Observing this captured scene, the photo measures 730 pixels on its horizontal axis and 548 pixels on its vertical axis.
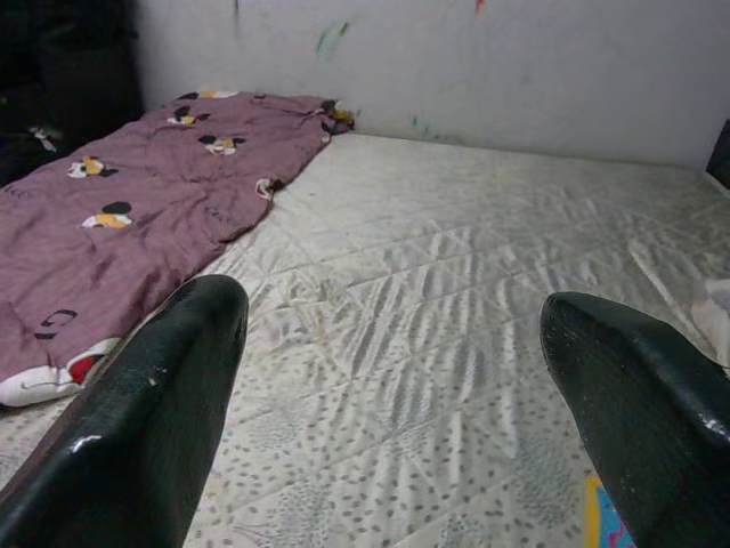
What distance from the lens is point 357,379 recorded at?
2.022 ft

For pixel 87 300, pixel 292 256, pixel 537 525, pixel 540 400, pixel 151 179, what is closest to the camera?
pixel 537 525

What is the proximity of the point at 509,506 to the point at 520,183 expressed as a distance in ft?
3.015

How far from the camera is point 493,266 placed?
86.6cm

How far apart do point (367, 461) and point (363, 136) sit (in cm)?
120.6

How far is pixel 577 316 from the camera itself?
0.090 m

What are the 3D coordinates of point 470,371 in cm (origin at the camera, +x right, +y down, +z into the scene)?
(14.1, 13.7, 63.6)

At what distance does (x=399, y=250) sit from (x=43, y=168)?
95.6 centimetres

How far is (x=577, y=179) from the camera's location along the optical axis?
49.35 inches

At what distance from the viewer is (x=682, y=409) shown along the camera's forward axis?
6.1cm

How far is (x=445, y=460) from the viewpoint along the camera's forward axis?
0.517 metres

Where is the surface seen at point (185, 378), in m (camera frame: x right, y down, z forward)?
(-0.027, 0.016, 0.069)

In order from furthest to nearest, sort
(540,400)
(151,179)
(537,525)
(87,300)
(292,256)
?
1. (151,179)
2. (292,256)
3. (87,300)
4. (540,400)
5. (537,525)

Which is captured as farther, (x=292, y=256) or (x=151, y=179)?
(x=151, y=179)

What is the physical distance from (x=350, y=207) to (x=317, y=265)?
0.258 metres

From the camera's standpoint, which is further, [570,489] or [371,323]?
[371,323]

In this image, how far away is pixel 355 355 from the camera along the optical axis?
654 millimetres

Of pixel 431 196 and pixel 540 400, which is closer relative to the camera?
pixel 540 400

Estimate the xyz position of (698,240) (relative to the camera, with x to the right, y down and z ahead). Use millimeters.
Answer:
(706, -66, 987)

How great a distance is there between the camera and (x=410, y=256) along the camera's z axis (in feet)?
2.912

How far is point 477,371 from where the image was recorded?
63.6 centimetres

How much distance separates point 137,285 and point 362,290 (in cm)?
35.5

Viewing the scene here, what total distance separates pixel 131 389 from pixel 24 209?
3.810 ft
